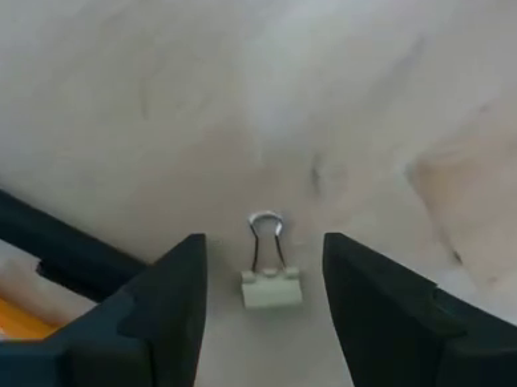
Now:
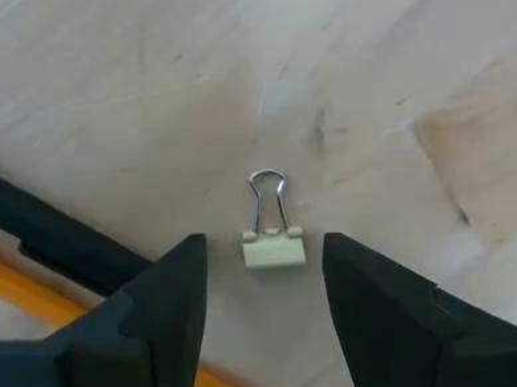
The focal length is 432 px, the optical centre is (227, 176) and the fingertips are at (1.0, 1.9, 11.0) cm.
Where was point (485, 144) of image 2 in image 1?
[474, 187]
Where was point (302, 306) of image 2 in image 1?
[299, 345]
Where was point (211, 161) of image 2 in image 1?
[212, 203]
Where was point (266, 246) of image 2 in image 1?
[264, 287]
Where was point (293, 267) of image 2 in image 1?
[290, 308]
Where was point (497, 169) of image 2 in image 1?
[488, 211]
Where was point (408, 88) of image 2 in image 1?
[400, 134]
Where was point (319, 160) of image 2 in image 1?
[316, 201]
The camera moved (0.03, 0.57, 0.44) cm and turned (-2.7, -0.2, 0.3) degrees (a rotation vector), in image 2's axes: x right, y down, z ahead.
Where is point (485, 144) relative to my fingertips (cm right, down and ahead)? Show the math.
Same point in image 1: (474, 187)
Lens distortion: small
With the camera's turn undone = (474, 187) rotated by (2.7, 0.2, -0.3) degrees = (476, 165)
Parallax in y = 165 - 144 = 21 px
Pixels from centre = 165 - 176 = -11 px
Depth = (focal length × move down - pixels from centre × move ahead) / parallax = (432 × 0.57 - (-11) × 0.44) / 21 = (246.24 - (-4.84)) / 21 = 251.08 / 21 = 12.0 cm
Right of the camera = (x - centre x) × depth / focal length = (485 - 227) × 12.0 / 432 = 7.2 cm
Down from the camera = (y - centre y) × depth / focal length = (144 - 176) × 12.0 / 432 = -0.9 cm
From the fingertips = (right, down, depth) - fingertips = (7.2, -0.9, 12.0) - (1.0, 1.9, 11.0) = (6.2, -2.8, 1.0) cm
Between the fingers? no
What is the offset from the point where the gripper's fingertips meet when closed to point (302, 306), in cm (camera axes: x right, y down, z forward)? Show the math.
Same point in image 1: (299, 345)
Lens distortion: small
With the camera's turn undone = (299, 345) rotated by (2.7, 0.2, -0.3) degrees = (300, 322)
Parallax in y = 322 - 306 = 16 px
Pixels from centre = 322 - 176 = 146 px
Depth = (focal length × move down - pixels from centre × move ahead) / parallax = (432 × 0.57 - 146 × 0.44) / 16 = (246.24 - 64.24) / 16 = 182 / 16 = 11.4 cm
Right of the camera = (x - centre x) × depth / focal length = (302 - 227) × 11.4 / 432 = 2.0 cm
Down from the camera = (y - centre y) × depth / focal length = (306 - 176) × 11.4 / 432 = 3.4 cm
From the fingertips = (right, down, depth) - fingertips = (2.0, 3.4, 11.4) - (1.0, 1.9, 11.0) = (1.0, 1.5, 0.4) cm
Between the fingers? maybe
